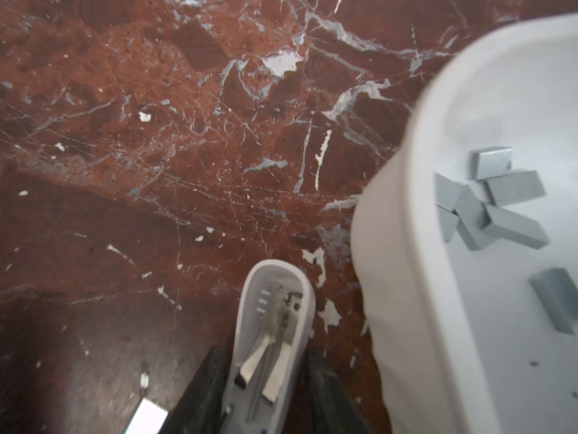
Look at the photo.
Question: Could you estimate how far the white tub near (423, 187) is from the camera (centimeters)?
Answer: 5.6 cm

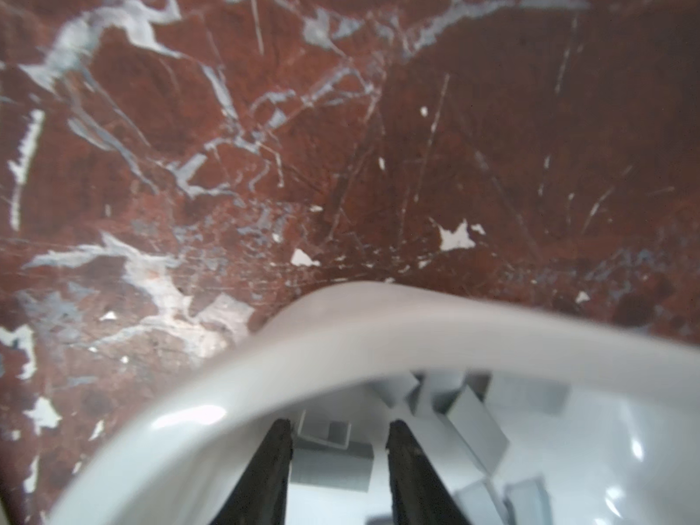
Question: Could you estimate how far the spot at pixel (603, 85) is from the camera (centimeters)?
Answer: 9.6 cm

